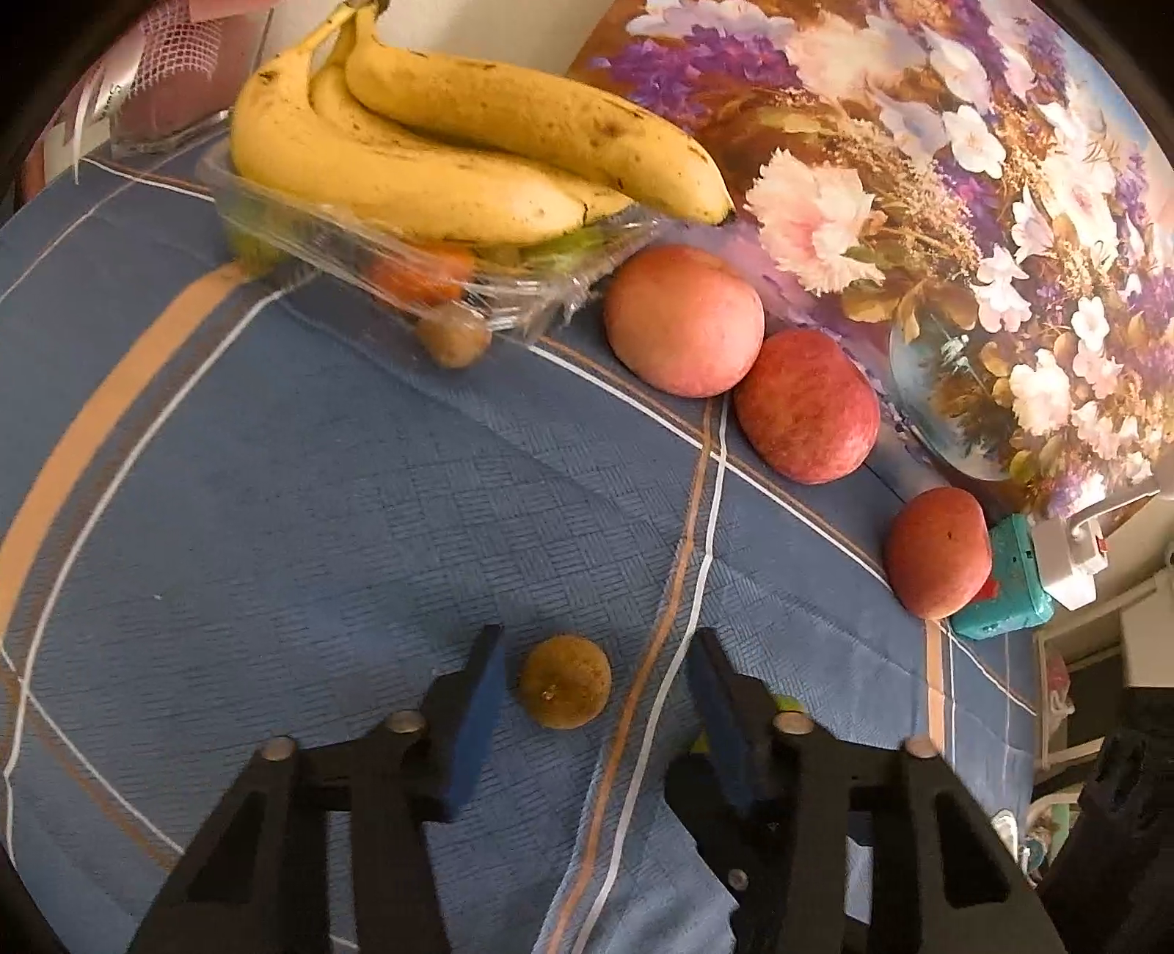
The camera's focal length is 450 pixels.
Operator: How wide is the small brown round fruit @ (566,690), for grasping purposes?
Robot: ~2.5 centimetres.
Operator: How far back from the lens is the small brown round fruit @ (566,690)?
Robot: ~11.1 centimetres.
